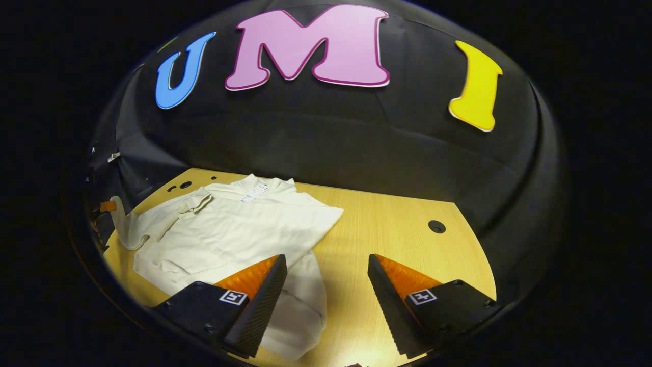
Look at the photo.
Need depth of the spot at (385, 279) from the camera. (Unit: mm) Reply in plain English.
95 mm or so.

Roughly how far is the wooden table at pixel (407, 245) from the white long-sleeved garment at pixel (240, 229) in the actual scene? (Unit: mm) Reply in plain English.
363 mm

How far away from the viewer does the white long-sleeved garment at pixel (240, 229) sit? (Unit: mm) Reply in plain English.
Roughly 304 mm from the viewpoint.

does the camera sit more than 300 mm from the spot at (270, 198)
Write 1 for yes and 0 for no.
1

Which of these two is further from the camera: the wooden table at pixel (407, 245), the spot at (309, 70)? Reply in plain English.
The wooden table at pixel (407, 245) is deeper.

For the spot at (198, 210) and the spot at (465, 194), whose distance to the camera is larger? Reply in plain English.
The spot at (465, 194) is farther.

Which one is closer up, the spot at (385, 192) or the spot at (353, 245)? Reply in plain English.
The spot at (353, 245), it seems.

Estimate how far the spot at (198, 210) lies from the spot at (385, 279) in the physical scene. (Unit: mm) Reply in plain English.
They're about 453 mm apart.

